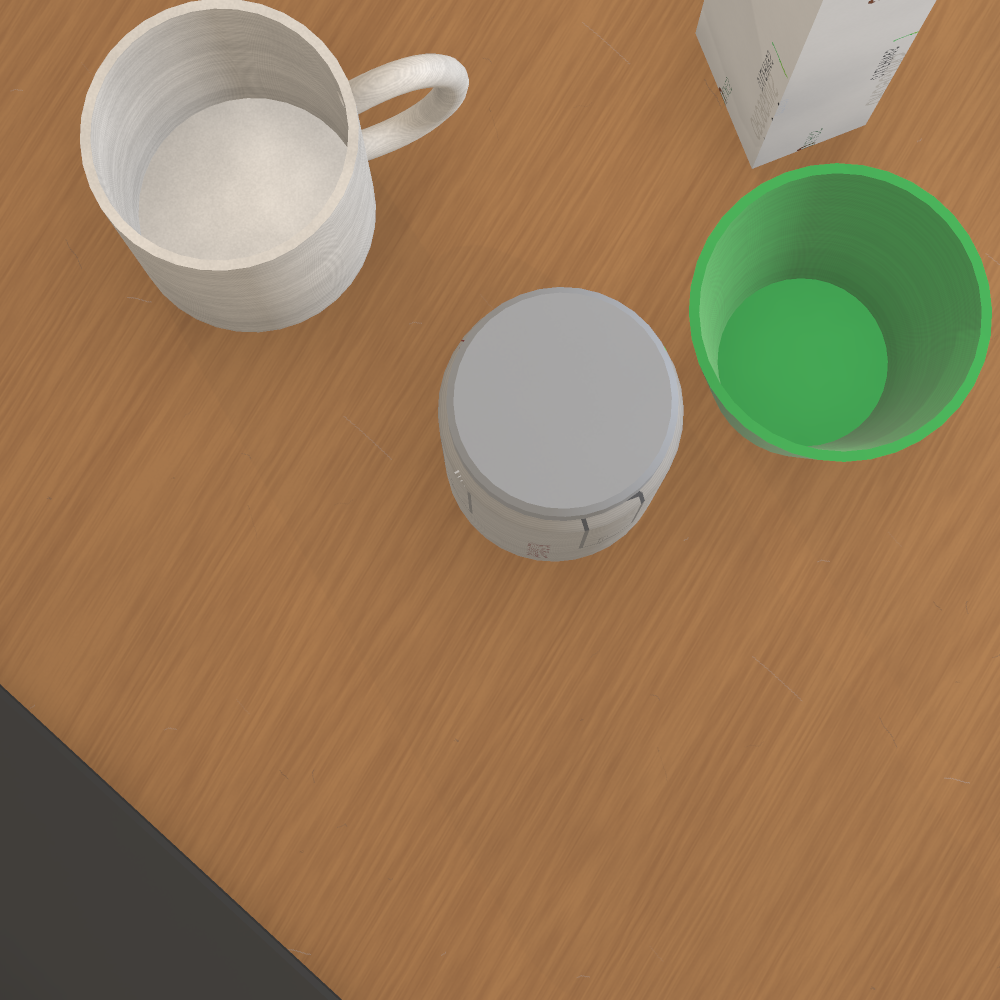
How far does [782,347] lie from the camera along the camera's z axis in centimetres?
76.3

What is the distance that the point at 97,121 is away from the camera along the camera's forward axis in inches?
27.00

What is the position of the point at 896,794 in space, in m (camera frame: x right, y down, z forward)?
(0.126, 0.094, 0.750)

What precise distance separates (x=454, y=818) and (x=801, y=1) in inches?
11.03

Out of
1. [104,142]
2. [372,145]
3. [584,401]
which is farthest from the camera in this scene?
[372,145]

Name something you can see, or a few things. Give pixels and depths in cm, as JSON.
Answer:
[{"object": "cup", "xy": [839, 313], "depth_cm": 76.4}]

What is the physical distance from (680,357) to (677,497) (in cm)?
4.6

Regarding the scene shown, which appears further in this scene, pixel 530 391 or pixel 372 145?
pixel 372 145

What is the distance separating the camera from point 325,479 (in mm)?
762

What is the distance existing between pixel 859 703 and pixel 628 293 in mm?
152

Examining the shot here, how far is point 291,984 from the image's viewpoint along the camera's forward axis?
734 millimetres

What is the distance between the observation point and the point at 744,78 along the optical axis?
2.398 ft

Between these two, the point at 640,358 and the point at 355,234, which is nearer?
the point at 640,358

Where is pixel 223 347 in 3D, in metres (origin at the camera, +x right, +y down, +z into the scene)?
(-0.090, -0.049, 0.767)

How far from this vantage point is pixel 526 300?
25.61 inches

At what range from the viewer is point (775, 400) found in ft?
2.496

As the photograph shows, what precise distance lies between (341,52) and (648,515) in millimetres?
183

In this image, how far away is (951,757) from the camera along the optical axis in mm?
752
